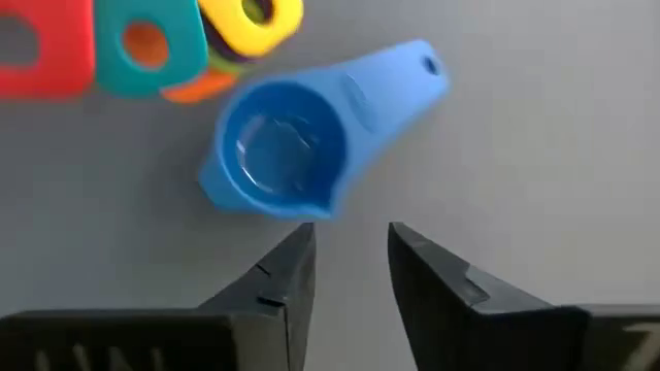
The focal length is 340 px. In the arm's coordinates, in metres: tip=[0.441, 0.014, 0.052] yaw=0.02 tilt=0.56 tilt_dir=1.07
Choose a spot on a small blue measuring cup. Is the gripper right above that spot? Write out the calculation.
Small blue measuring cup: at (292, 125)
Where the gripper would land: (312, 237)
Gap right in the picture ≈ -0.015 m
Gap up in the picture ≈ 0.050 m
Picture right, in the arm's axes = (cos(yaw), sin(yaw)) = (cos(0.02), sin(0.02)) = (1.000, 0.020)
Picture up, in the arm's axes = (-sin(yaw), cos(yaw)) = (-0.020, 1.000)
Move = gap right × picture right + gap up × picture up = -0.015 × (1.000, 0.020) + 0.050 × (-0.020, 1.000) = (-0.016, 0.050) m
Goal = tip + move = (0.441, 0.014) + (-0.016, 0.050) = (0.425, 0.064) m
Length of the move = √((-0.016)² + 0.050²) = 0.052 m
Lined up (within 0.02 m)? 0.052 ≥ 0.02, so no
